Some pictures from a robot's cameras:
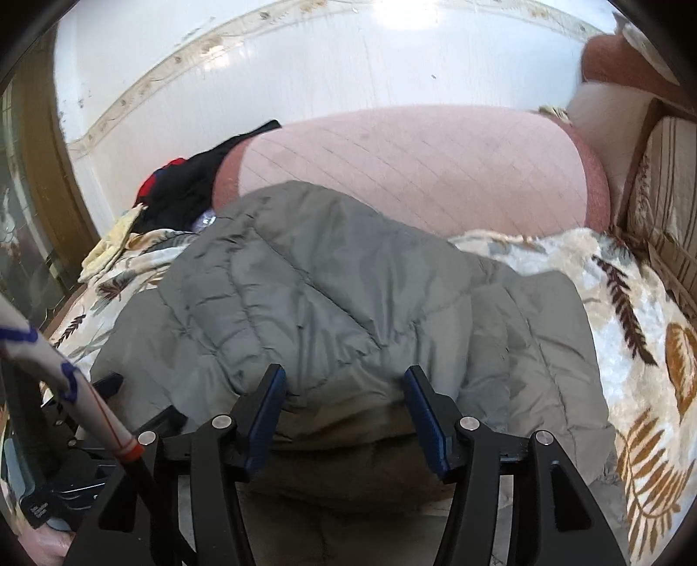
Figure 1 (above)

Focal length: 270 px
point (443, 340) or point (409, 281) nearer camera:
point (443, 340)
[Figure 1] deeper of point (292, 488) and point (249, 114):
point (249, 114)
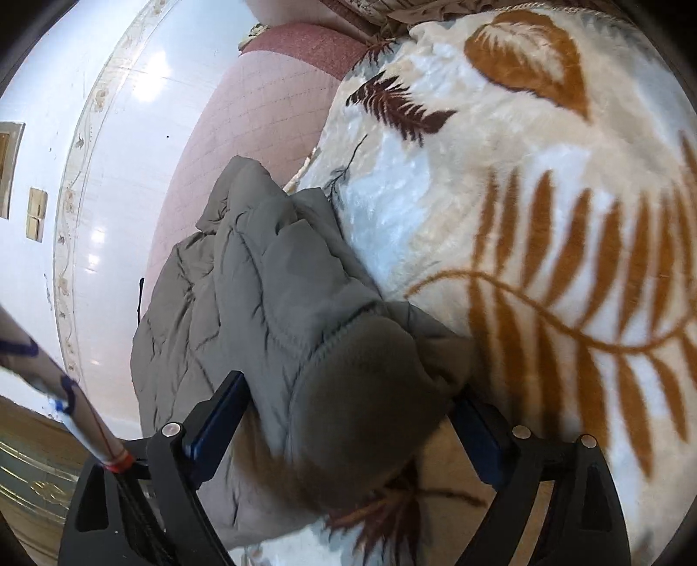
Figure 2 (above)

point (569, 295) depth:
8 cm
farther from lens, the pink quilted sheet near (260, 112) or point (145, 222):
point (145, 222)
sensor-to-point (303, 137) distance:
36 cm
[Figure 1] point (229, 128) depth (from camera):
59 cm
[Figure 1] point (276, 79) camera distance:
50 cm
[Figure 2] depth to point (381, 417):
9 cm
